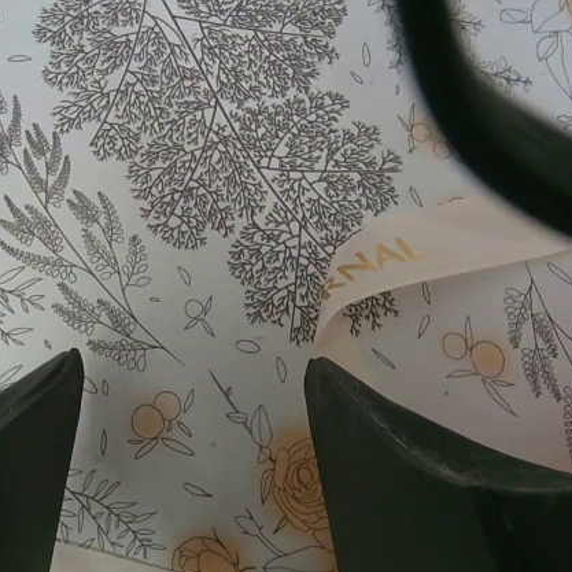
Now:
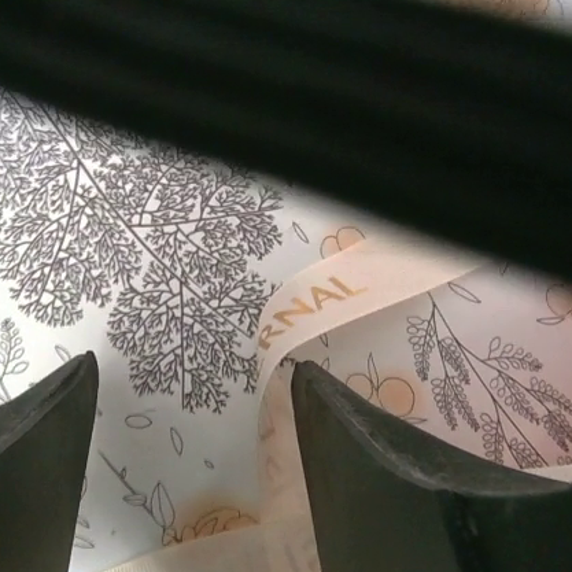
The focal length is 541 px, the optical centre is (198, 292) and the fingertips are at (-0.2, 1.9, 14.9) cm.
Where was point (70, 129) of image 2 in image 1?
[212, 70]
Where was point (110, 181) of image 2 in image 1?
[244, 123]
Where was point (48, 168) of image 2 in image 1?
[188, 102]
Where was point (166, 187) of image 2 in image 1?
[296, 136]
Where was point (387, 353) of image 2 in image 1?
[483, 318]
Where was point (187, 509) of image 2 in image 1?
[284, 433]
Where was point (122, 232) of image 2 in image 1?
[251, 171]
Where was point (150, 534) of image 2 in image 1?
[247, 451]
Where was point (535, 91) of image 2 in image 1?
out of view
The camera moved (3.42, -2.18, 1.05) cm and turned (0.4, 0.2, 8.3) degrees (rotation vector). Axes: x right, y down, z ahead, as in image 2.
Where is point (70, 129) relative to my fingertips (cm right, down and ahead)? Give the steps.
Match in image 1: (212, 70)
Lens distortion: small
Corrected for the turn = (212, 70) rotated by (-0.4, -0.2, -8.3) degrees = (178, 75)
Parallax in x = 178 - 70 = 108 px
Pixels from centre = 178 - 198 = -20 px
Depth = (focal length * move right - pixels from centre * move ahead) / parallax = (541 * 3.42 - (-20) * 1.05) / 108 = (1850.22 - (-21)) / 108 = 1871.22 / 108 = 17.3 cm
Right of the camera = (x - centre x) * depth / focal length = (70 - 198) * 17.3 / 541 = -4.1 cm
Down from the camera = (y - centre y) * depth / focal length = (129 - 292) * 17.3 / 541 = -5.2 cm
From the fingertips = (right, down, depth) - fingertips = (-4.1, -5.2, 17.3) - (-0.2, 1.9, 14.9) = (-3.9, -7.1, 2.4) cm
Would the fingertips close on that exact spot? no
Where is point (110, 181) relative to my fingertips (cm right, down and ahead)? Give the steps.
Match in image 1: (244, 123)
Lens distortion: small
Corrected for the turn = (244, 123) rotated by (-0.4, -0.2, -8.3) degrees = (217, 122)
Parallax in x = 217 - 110 = 107 px
Pixels from centre = 217 - 198 = 19 px
Depth = (focal length * move right - pixels from centre * move ahead) / parallax = (541 * 3.42 - 19 * 1.05) / 107 = (1850.22 - 19.95) / 107 = 1830.27 / 107 = 17.1 cm
Right of the camera = (x - centre x) * depth / focal length = (110 - 198) * 17.1 / 541 = -2.8 cm
Down from the camera = (y - centre y) * depth / focal length = (181 - 292) * 17.1 / 541 = -3.5 cm
From the fingertips = (right, down, depth) - fingertips = (-2.8, -3.5, 17.1) - (-0.2, 1.9, 14.9) = (-2.6, -5.4, 2.2) cm
Would the fingertips close on that exact spot? no
